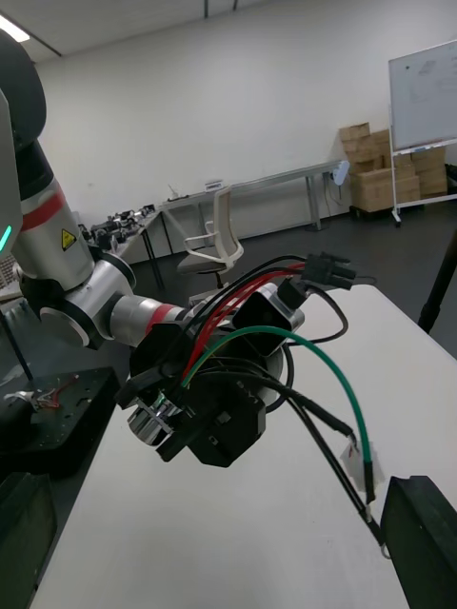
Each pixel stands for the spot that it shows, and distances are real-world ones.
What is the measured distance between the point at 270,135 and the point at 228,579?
15.398 feet

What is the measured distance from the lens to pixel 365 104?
4349 millimetres

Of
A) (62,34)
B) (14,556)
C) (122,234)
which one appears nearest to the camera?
(14,556)

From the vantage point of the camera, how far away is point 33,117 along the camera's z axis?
35.7cm

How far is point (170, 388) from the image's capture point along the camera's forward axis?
0.866ft

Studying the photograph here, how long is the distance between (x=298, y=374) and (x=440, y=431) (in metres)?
0.286

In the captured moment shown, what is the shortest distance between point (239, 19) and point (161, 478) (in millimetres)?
4817

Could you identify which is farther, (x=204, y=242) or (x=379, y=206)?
(x=379, y=206)

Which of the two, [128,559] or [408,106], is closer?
[128,559]

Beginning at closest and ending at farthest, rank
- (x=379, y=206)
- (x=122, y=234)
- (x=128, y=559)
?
(x=128, y=559) → (x=122, y=234) → (x=379, y=206)

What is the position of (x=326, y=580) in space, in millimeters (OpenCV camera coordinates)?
(119, 318, 427)

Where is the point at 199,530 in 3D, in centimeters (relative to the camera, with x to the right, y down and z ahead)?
(-3.3, 31.7, 52.2)

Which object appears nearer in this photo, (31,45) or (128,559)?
(128,559)

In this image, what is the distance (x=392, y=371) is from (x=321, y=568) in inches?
16.35

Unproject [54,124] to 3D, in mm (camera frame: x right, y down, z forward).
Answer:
(-1986, -2142, 4372)

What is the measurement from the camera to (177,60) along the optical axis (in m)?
4.156

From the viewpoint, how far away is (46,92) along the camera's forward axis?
422.3 cm

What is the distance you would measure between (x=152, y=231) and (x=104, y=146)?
3.781 ft

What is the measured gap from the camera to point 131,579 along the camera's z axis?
481mm

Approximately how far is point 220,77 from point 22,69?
455.5cm

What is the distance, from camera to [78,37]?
12.551 ft

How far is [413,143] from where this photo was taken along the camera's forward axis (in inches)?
151.07

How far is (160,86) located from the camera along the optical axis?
4249 mm
